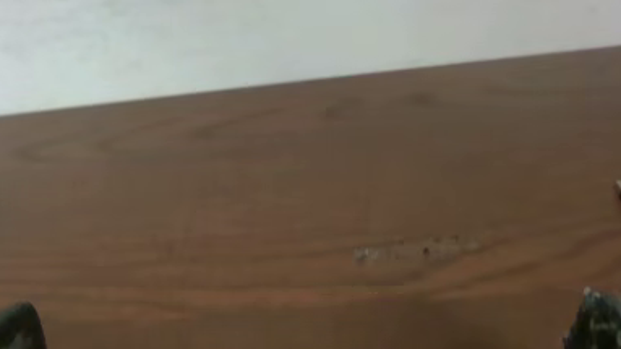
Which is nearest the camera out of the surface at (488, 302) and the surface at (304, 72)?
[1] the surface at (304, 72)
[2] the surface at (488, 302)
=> 2
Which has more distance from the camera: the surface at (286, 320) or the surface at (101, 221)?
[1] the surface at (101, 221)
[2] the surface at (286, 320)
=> 1
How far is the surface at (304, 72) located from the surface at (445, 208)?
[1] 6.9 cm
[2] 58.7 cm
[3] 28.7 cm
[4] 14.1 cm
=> 3
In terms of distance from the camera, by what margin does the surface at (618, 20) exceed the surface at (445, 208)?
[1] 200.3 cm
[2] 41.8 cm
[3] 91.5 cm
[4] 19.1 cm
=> 4
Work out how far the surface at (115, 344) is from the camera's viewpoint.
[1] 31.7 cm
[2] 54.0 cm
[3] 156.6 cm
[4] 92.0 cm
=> 1
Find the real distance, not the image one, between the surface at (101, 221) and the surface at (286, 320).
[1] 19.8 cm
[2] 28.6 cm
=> 1
